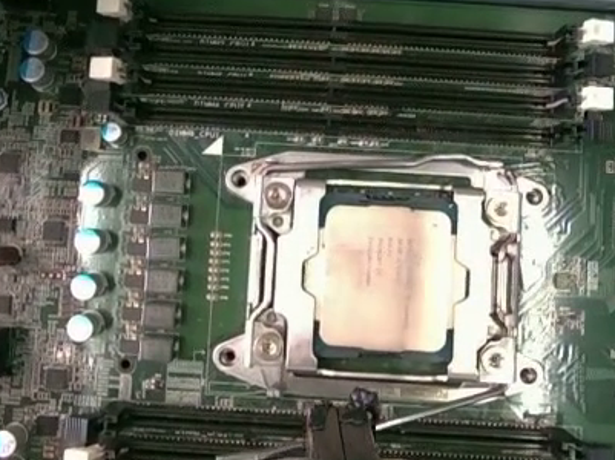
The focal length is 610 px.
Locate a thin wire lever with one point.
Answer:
[437,410]

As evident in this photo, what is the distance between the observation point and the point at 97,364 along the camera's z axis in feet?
0.64

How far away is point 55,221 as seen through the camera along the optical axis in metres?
0.19

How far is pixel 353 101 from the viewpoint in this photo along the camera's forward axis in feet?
0.64

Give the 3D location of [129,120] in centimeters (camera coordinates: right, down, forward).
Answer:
(-5.6, -3.5, 18.9)

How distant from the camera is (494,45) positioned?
19.2cm

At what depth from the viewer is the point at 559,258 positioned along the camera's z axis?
19.6 cm

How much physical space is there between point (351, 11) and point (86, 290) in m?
0.12

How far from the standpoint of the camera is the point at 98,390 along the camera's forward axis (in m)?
0.19

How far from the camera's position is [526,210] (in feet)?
0.64

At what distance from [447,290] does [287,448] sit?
67 mm

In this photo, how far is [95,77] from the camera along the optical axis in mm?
178

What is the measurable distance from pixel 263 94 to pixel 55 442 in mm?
128

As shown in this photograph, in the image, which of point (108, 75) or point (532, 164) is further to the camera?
point (532, 164)

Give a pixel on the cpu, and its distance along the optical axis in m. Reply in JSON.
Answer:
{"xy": [382, 276], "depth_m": 0.187}

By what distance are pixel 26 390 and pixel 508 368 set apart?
0.496 feet

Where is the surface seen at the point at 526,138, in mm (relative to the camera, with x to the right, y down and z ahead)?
(70, -29, 195)
